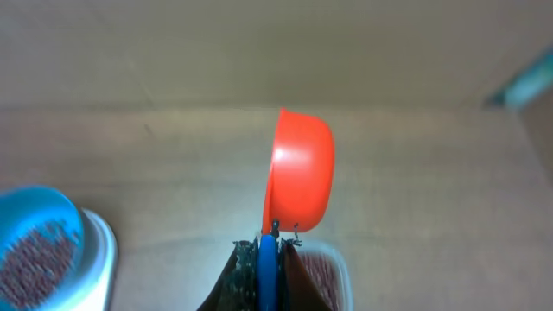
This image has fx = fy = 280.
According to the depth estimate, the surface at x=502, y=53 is 43 cm from the camera.
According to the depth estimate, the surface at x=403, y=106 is 56 cm from the camera.
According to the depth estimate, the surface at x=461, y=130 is 53 cm from the camera.
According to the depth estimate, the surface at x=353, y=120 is 54 cm from the camera.
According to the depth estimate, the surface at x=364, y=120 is 54 cm from the camera.
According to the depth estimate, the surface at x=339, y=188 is 48 cm from the camera.
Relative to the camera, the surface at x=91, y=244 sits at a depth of 38 cm.
